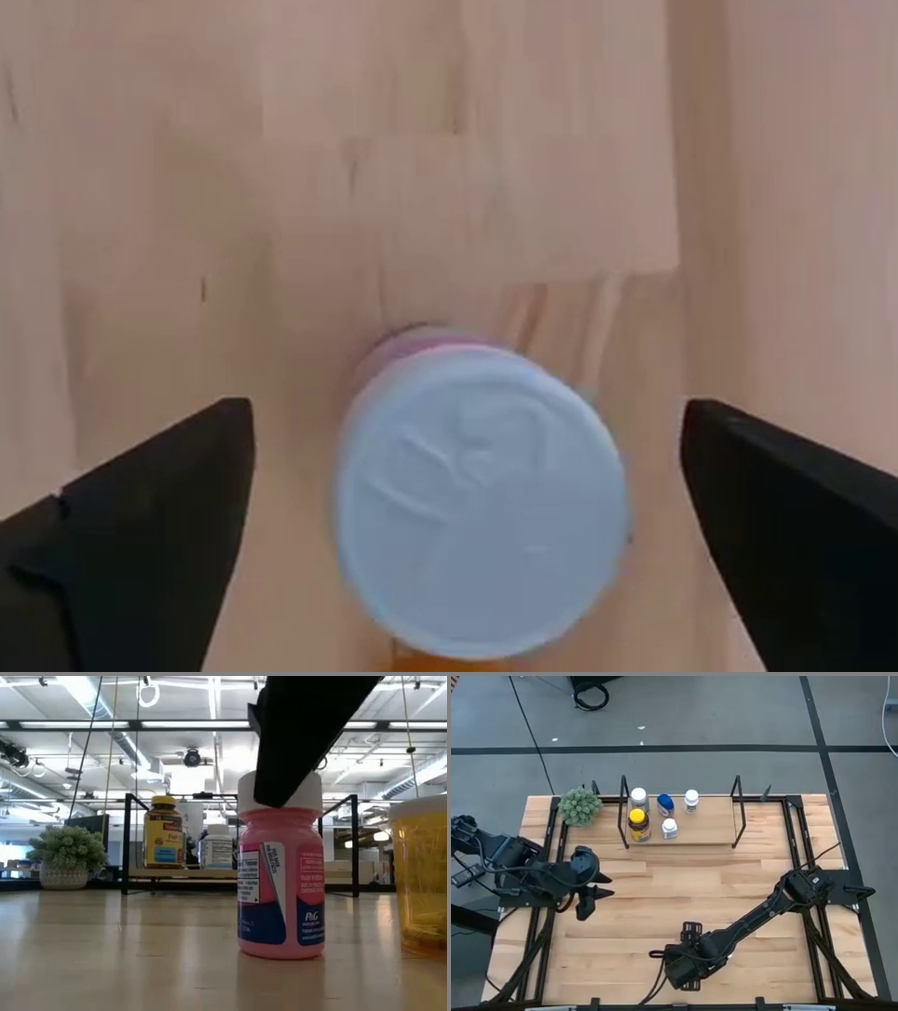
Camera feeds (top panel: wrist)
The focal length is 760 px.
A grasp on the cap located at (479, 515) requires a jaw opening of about 36 millimeters.
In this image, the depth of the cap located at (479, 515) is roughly 92 millimeters.
